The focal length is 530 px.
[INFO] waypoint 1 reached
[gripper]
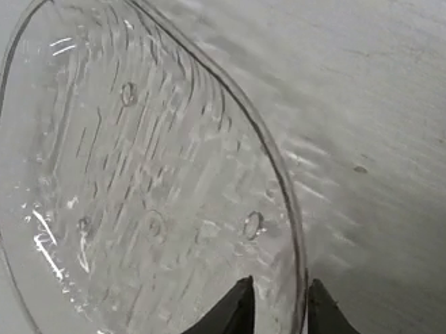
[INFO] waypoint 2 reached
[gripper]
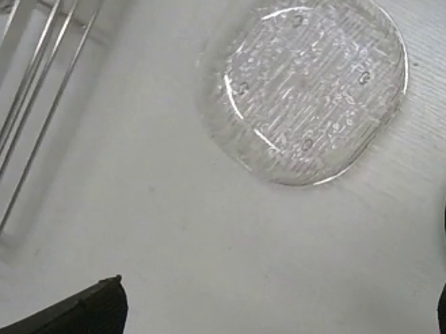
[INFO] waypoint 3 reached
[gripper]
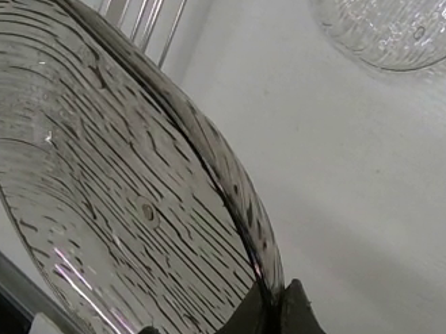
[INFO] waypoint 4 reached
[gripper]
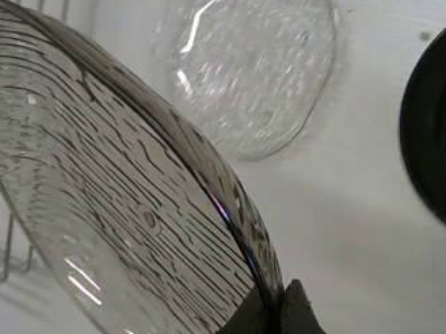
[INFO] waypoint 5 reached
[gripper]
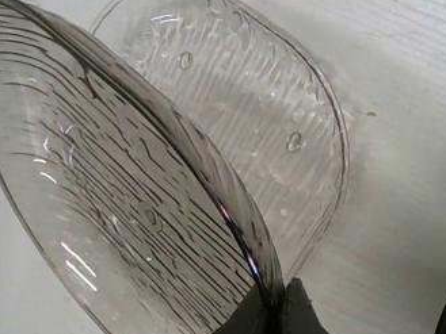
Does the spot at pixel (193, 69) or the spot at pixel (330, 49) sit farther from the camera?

Probably the spot at pixel (193, 69).

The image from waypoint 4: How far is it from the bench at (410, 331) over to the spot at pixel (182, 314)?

It's about 0.224 m.

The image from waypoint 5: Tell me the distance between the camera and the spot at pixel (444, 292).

It's about 0.209 m away.

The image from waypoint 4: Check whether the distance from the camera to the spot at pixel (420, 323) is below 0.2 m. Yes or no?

no

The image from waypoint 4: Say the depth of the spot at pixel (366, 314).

About 0.366 m.

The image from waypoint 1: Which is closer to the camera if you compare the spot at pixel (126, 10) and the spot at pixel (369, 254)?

Pretty sure it's the spot at pixel (369, 254).

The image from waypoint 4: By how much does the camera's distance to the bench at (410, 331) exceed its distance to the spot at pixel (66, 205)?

The bench at (410, 331) is 0.143 m farther back.

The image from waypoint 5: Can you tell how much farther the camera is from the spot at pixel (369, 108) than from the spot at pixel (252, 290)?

0.085 m.

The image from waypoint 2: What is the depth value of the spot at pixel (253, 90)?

I'd estimate 0.409 m.

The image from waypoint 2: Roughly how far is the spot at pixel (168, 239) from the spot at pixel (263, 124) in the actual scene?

My estimate is 0.119 m.

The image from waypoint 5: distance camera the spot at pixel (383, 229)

0.220 m.

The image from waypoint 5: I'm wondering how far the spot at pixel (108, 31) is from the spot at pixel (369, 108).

They're about 0.139 m apart.

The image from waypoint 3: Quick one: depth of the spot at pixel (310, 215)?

Roughly 0.422 m.

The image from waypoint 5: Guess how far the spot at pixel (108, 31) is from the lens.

0.282 m from the camera.

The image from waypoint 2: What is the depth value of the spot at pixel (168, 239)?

Estimated at 0.430 m.

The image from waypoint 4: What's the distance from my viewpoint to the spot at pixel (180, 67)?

Roughly 0.442 m.

